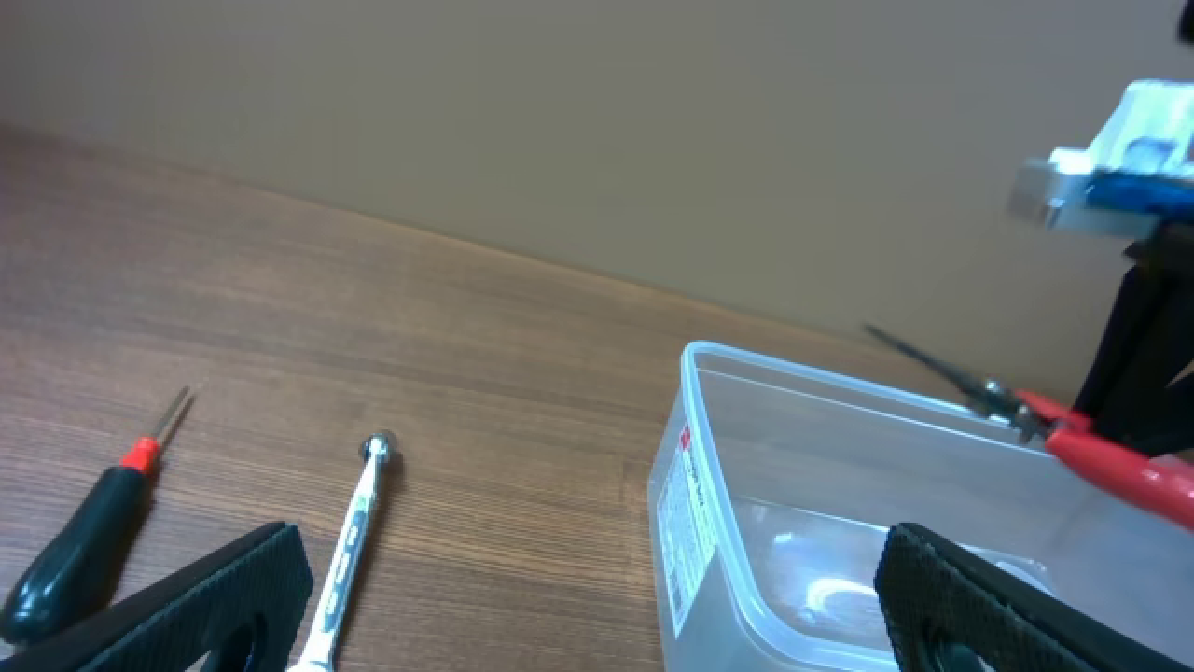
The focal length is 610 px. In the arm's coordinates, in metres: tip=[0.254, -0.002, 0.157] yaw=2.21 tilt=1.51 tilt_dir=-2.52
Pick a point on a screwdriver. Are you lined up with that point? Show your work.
Screwdriver: at (64, 587)
Spot straight below the gripper: below the image
Error right in the image ≈ -0.153 m
Error up in the image ≈ 0.078 m
Image right, in the arm's axes = (cos(yaw), sin(yaw)) = (cos(2.21), sin(2.21)) = (-0.597, 0.803)
Image up, in the arm's axes = (-sin(yaw), cos(yaw)) = (-0.803, -0.597)
Move = error right × image right + error up × image up = -0.153 × (-0.597, 0.803) + 0.078 × (-0.803, -0.597) = (0.029, -0.169) m
New position = tip + move = (0.254, -0.002) + (0.029, -0.169) = (0.283, -0.171) m
Distance to move = √(0.029² + (-0.169)²) = 0.171 m
Lined up (within 0.02 m)? 0.171 ≥ 0.02, so no
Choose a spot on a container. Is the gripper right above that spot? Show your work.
Container: at (810, 456)
Spot straight below the gripper: below the image
Error right in the image ≈ 0.174 m
Error up in the image ≈ 0.222 m
Image right, in the arm's axes = (cos(yaw), sin(yaw)) = (cos(2.21), sin(2.21)) = (-0.597, 0.803)
Image up, in the arm's axes = (-sin(yaw), cos(yaw)) = (-0.803, -0.597)
Move = error right × image right + error up × image up = 0.174 × (-0.597, 0.803) + 0.222 × (-0.803, -0.597) = (-0.282, 0.007) m
New position = tip + move = (0.254, -0.002) + (-0.282, 0.007) = (-0.028, 0.005) m
Distance to move = √((-0.282)² + 0.007²) = 0.282 m
Lined up (within 0.02 m)? 0.282 ≥ 0.02, so no
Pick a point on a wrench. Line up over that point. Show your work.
Wrench: at (379, 445)
Spot straight below the gripper: below the image
Error right in the image ≈ -0.073 m
Error up in the image ≈ 0.179 m
Image right, in the arm's axes = (cos(yaw), sin(yaw)) = (cos(2.21), sin(2.21)) = (-0.597, 0.803)
Image up, in the arm's axes = (-sin(yaw), cos(yaw)) = (-0.803, -0.597)
Move = error right × image right + error up × image up = -0.073 × (-0.597, 0.803) + 0.179 × (-0.803, -0.597) = (-0.100, -0.165) m
New position = tip + move = (0.254, -0.002) + (-0.100, -0.165) = (0.154, -0.167) m
Distance to move = √((-0.100)² + (-0.165)²) = 0.193 m
Lined up to begin with (within 0.02 m)? 0.193 ≥ 0.02, so no
